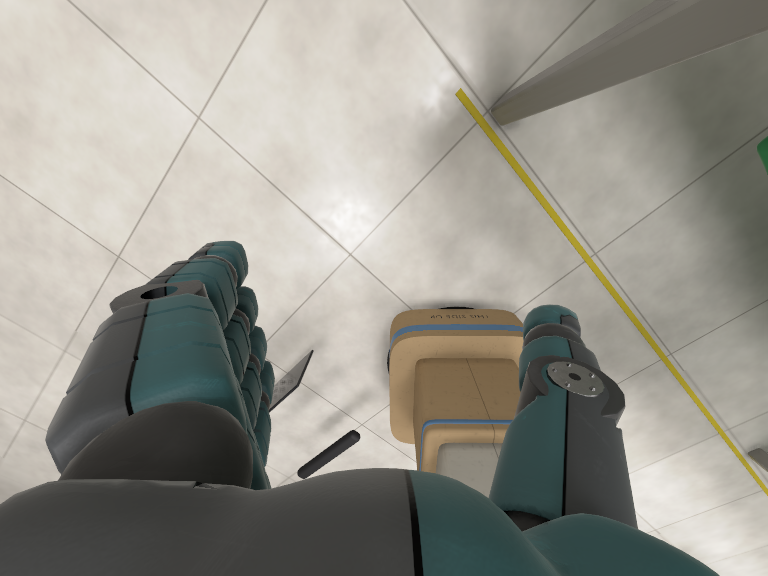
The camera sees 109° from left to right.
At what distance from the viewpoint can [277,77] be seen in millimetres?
761

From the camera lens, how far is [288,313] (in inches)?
42.18

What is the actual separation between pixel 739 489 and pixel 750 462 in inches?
8.80

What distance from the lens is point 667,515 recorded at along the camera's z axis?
154.5cm

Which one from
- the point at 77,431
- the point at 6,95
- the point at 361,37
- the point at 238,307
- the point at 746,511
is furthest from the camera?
the point at 746,511

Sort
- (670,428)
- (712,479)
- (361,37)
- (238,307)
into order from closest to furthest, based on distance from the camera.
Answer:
(238,307) → (361,37) → (670,428) → (712,479)

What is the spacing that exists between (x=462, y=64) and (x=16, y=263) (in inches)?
66.31

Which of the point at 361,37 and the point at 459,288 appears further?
the point at 459,288

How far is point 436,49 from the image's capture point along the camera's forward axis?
0.73 metres

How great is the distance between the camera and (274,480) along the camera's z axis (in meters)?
1.51

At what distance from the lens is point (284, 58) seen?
0.74 meters

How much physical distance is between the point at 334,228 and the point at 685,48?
0.81 metres

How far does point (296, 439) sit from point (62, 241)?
4.042 feet

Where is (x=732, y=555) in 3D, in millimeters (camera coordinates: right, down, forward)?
(2167, 1663, 1696)

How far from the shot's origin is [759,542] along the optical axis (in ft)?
5.35

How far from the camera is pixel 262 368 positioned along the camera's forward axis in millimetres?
168

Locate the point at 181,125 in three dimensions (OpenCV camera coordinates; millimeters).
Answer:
(-605, -486, 816)

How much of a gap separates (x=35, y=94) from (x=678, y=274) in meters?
2.12

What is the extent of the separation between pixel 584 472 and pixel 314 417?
140.9 centimetres

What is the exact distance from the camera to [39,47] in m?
0.75

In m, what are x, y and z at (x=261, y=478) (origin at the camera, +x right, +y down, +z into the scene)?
(-0.031, 0.049, 0.070)

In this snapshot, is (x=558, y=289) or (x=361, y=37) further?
(x=558, y=289)

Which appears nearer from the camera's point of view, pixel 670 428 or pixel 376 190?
pixel 376 190
